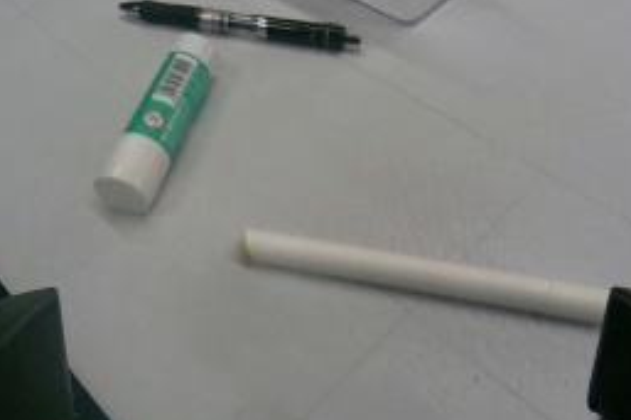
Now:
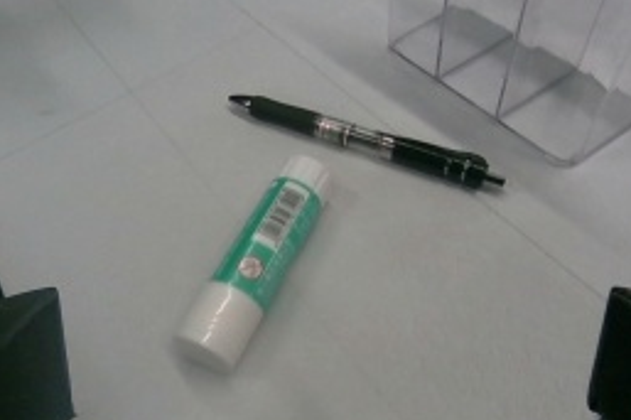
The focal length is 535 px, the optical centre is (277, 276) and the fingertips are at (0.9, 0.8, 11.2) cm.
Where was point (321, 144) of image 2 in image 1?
[205, 34]
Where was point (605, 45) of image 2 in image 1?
out of view
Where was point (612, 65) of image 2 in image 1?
out of view
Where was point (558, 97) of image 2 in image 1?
out of view
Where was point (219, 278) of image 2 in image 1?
[129, 131]
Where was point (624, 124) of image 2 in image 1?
out of view
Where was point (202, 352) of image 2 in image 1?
[122, 190]
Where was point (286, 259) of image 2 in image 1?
[183, 114]
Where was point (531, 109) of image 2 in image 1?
out of view
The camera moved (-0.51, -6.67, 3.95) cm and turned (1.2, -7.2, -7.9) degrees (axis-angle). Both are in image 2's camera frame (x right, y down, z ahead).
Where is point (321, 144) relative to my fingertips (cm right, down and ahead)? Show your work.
In image 1: (205, 34)
Lens distortion: small
Without the rotation = (205, 34) rotated by (-1.2, 7.2, 7.9) degrees = (305, 46)
Disparity in y = 46 - 144 = -98 px
Pixels from centre = 46 - 276 = -230 px
Depth = (focal length * move down - pixels from centre * move ahead) / disparity = (535 * (-6.67) - (-230) * 3.95) / (-98) = (-3568.45 - (-908.5)) / (-98) = -2659.95 / (-98) = 27.1 cm
Right of the camera = (x - centre x) * depth / focal length = (321 - 277) * 27.1 / 535 = 2.2 cm
Down from the camera = (y - centre y) * depth / focal length = (144 - 276) * 27.1 / 535 = -6.7 cm
From the fingertips = (right, down, depth) - fingertips = (2.2, -6.7, 27.1) - (0.9, 0.8, 11.2) = (1.3, -7.5, 15.9) cm
If I closed now, would that point be between the fingertips? no
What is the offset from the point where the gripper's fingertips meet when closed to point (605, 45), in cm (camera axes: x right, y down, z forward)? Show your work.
In image 1: out of view, so can't triangulate
Depth by eye ~ 19.0 cm
Right of the camera ~ 11.8 cm
Down from the camera ~ -8.3 cm
From the fingertips = (right, down, depth) - fingertips = (11.8, -8.3, 19.0) - (0.9, 0.8, 11.2) = (10.9, -9.1, 7.8) cm
If I closed now, would that point be between the fingertips? no
